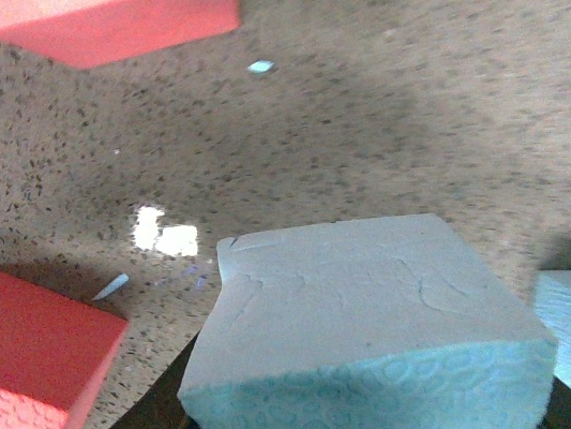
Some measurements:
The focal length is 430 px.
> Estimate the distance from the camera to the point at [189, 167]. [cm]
roughly 16.2 cm
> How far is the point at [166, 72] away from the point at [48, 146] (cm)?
roughly 5.0 cm
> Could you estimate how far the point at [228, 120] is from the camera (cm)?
roughly 16.1 cm
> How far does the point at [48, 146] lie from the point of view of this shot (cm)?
roughly 15.7 cm
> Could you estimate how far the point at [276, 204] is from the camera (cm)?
roughly 16.7 cm
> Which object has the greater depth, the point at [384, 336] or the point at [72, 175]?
the point at [72, 175]
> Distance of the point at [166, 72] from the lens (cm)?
roughly 15.6 cm
